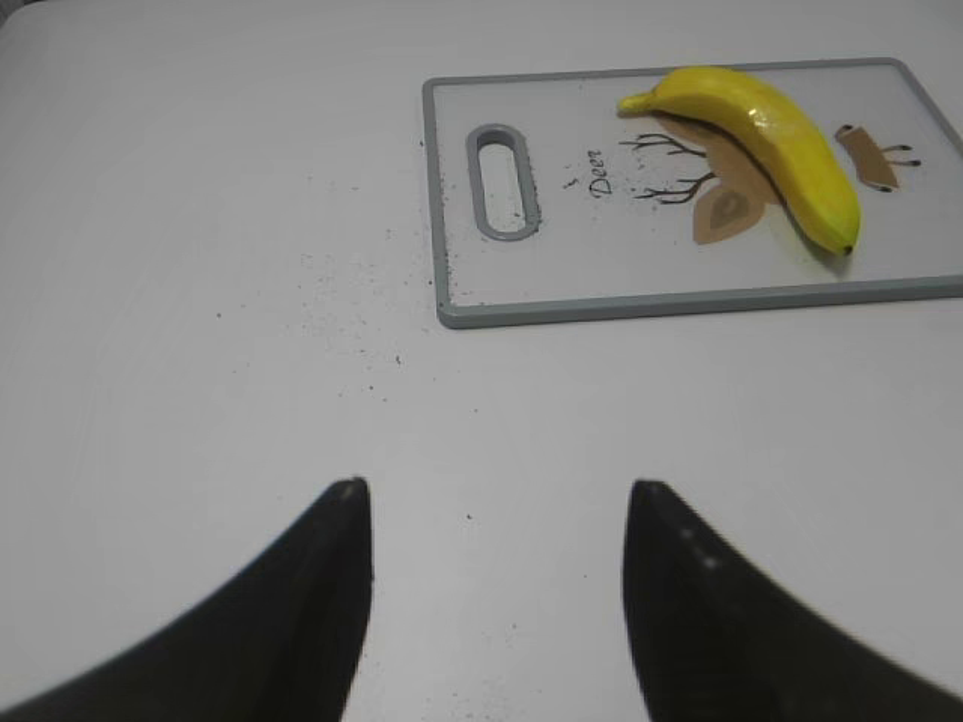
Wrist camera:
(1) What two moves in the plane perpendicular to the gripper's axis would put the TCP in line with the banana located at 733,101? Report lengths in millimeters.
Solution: 154 mm right, 49 mm up
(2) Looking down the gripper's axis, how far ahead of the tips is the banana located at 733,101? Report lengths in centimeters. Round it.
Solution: 40 cm
